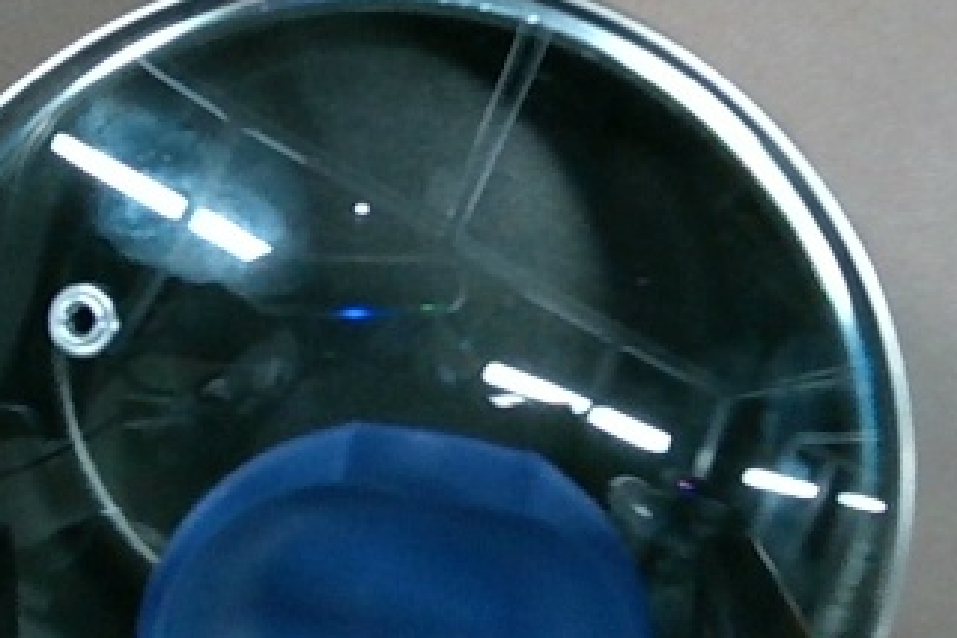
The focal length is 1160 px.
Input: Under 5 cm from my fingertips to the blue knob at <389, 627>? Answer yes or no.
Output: yes
